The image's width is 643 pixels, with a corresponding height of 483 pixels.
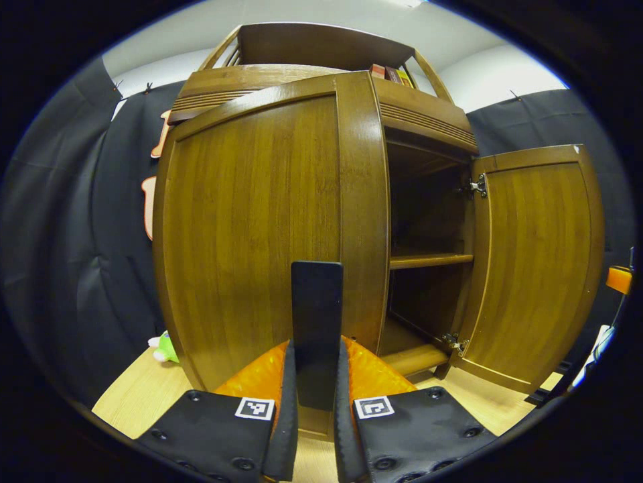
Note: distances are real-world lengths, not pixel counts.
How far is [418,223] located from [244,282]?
51.6cm

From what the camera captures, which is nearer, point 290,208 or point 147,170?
point 290,208

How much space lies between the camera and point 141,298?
2.144ft

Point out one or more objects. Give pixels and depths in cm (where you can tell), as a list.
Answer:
- floor (136, 399)
- cabinet (420, 114): 29.9 cm
- small green toy (164, 349): 40.8 cm

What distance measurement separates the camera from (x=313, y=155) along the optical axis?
0.538ft

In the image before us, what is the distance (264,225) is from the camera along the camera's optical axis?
17.7 centimetres

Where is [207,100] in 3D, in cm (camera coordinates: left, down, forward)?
(16.0, -23.2, 21.2)

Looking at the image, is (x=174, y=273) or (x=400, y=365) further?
(x=400, y=365)

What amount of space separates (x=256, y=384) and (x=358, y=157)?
0.18 meters

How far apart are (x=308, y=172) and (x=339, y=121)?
0.06 metres

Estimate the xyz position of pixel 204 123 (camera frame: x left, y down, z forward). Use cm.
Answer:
(13.5, -16.0, 18.9)

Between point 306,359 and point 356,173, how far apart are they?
14.9 cm

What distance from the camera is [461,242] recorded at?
40.4cm

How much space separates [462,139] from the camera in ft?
1.08

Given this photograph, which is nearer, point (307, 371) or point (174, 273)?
point (307, 371)

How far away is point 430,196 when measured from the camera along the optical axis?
0.51m

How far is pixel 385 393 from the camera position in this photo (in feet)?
0.22

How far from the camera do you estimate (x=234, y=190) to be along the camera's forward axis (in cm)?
18.3
